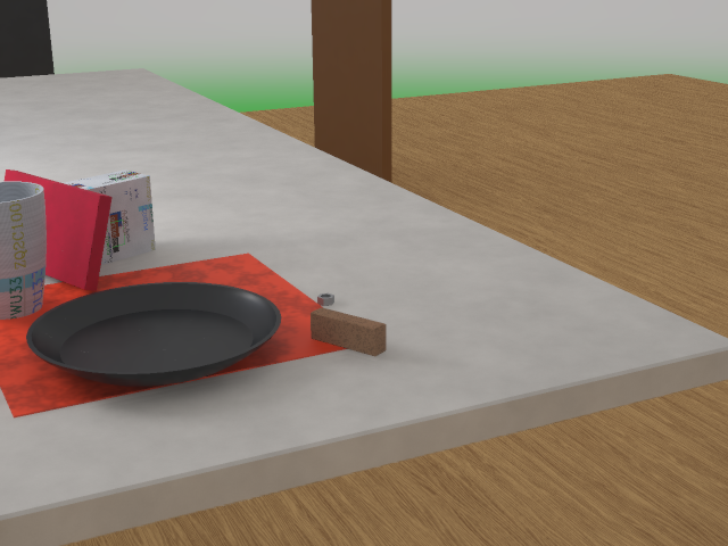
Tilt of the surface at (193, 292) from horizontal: 42 degrees
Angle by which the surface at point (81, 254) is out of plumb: 17 degrees
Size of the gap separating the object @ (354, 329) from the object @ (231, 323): 23 mm
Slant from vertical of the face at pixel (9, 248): 5 degrees
